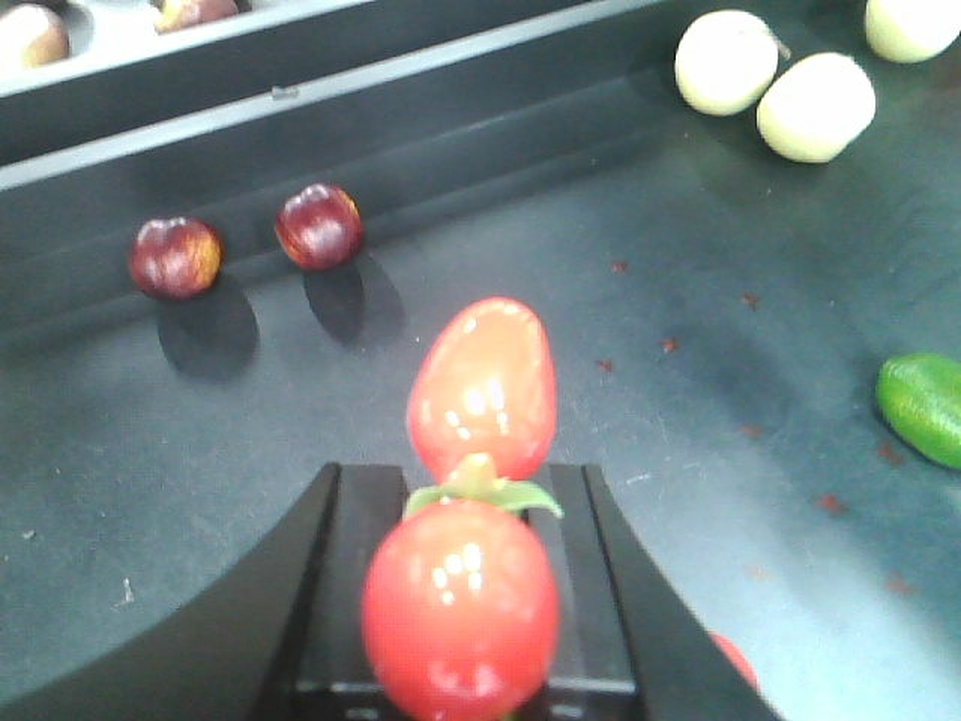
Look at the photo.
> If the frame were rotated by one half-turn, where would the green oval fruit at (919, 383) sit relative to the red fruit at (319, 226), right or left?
left
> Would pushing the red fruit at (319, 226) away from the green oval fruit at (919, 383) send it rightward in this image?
no
